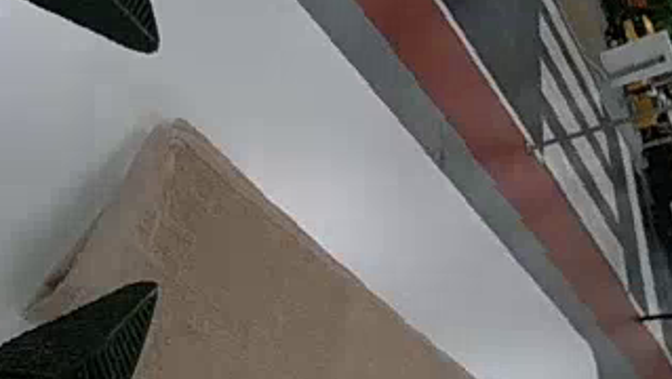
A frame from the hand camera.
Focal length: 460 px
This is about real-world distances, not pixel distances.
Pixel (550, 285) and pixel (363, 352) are 322.8 cm apart.
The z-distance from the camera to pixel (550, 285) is 323.4 cm.
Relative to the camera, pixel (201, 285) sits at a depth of 31.8 cm.
